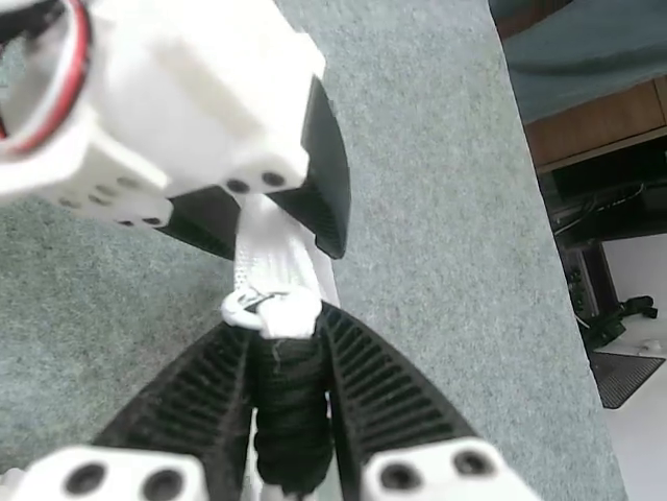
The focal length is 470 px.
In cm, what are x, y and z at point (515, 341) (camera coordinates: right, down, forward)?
(18.6, 9.6, 47.1)

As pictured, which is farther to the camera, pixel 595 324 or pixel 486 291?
pixel 595 324

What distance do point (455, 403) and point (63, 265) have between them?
33.0 cm

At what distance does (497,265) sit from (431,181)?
4.39 inches

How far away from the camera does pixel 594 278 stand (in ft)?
5.481

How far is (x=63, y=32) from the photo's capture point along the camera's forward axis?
10.6 centimetres

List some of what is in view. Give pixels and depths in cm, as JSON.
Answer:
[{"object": "pouch", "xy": [273, 260], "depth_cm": 13.2}]

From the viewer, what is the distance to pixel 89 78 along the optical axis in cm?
10.7

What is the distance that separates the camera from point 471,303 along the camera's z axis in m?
0.448

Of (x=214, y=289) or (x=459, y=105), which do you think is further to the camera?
(x=459, y=105)

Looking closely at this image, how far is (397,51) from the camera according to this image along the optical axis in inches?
17.57

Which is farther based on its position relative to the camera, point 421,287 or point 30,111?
point 421,287

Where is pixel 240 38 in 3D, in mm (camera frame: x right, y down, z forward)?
(-19, -44, 101)

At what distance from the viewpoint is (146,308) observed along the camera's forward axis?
303 mm

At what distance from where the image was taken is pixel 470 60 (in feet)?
1.630

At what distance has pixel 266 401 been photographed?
0.106 meters

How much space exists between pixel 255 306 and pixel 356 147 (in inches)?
12.03

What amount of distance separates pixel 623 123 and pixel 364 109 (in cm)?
91.7
